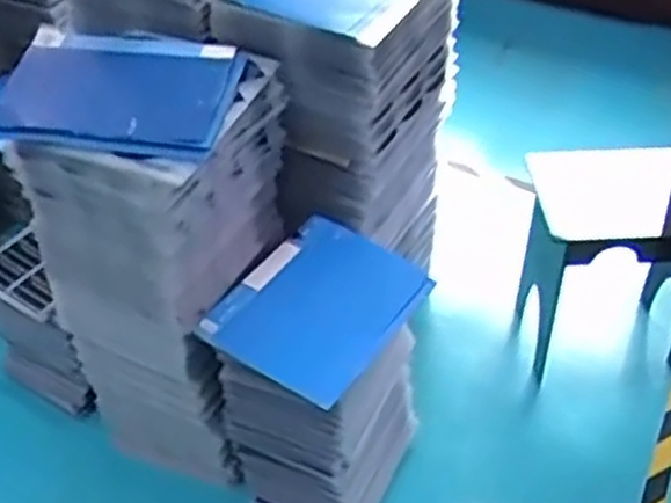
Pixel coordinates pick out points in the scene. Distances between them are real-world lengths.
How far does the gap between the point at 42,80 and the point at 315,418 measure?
24.69 inches

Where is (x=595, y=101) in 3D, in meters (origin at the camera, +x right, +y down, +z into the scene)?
(0.704, -0.407, 2.467)

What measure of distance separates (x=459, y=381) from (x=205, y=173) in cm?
70.7

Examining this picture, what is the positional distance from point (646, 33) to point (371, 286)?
1548 millimetres

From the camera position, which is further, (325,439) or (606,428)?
(606,428)

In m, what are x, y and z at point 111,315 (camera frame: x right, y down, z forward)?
(-0.343, 0.099, 1.403)

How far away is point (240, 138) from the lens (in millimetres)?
1316

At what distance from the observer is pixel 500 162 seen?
2.612m

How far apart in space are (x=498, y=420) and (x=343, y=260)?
0.510m

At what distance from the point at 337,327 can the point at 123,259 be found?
1.114ft

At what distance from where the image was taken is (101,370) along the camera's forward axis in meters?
1.526

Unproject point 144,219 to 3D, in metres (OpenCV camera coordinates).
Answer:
(-0.260, -0.043, 1.241)

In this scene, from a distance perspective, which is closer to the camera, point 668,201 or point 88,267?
point 88,267

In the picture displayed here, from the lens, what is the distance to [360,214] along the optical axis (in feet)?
5.133

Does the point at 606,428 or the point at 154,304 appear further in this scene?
the point at 606,428

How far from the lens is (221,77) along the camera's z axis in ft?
4.270

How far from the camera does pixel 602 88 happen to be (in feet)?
7.976

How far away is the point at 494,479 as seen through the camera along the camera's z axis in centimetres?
165.8

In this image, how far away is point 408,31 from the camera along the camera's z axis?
4.306 feet

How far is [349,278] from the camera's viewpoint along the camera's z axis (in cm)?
143.0

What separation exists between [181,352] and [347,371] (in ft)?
0.837

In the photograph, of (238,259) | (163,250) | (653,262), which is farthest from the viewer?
(653,262)

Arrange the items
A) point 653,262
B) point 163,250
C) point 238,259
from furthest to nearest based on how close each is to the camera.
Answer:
point 653,262, point 238,259, point 163,250
